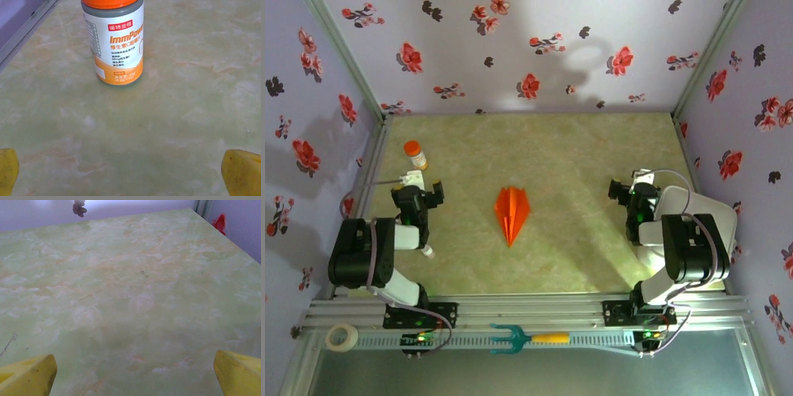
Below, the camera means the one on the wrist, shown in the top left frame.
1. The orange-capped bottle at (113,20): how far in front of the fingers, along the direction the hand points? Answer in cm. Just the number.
9.7
